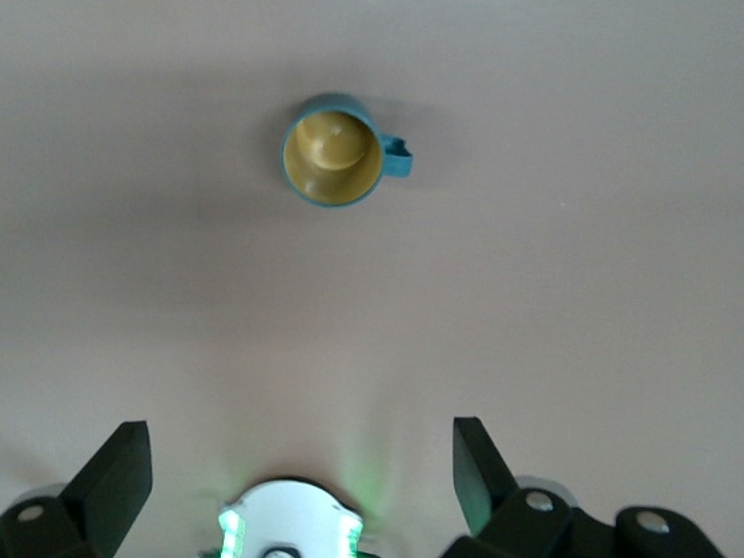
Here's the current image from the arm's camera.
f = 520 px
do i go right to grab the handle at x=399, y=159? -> yes
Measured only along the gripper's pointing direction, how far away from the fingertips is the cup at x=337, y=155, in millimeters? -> 347 mm along the approach axis.
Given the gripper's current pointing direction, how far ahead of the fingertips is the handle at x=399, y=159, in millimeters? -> 285 mm or so.
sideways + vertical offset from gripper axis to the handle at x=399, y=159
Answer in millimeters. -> Go 67 mm to the right and 96 mm up.
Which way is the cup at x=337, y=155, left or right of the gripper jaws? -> Right, that's it.
